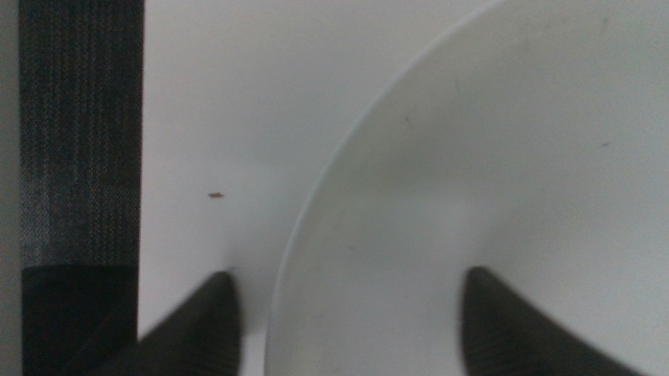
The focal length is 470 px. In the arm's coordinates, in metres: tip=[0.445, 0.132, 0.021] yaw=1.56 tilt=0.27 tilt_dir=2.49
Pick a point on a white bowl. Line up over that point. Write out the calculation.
White bowl: at (498, 171)
Spot straight below the gripper: (339, 288)
Gap right in the image ≈ 0.047 m
Gap up in the image ≈ 0.032 m
Image right, in the arm's axes = (cos(yaw), sin(yaw)) = (cos(1.56), sin(1.56)) = (0.011, 1.000)
Image up, in the arm's axes = (-sin(yaw), cos(yaw)) = (-1.000, 0.011)
Move = gap right × image right + gap up × image up = 0.047 × (0.011, 1.000) + 0.032 × (-1.000, 0.011) = (-0.031, 0.047) m
New position = tip + move = (0.445, 0.132) + (-0.031, 0.047) = (0.414, 0.179) m
Length of the move = √((-0.031)² + 0.047²) = 0.056 m
Lined up to begin with (within 0.02 m)? 0.056 ≥ 0.02, so no
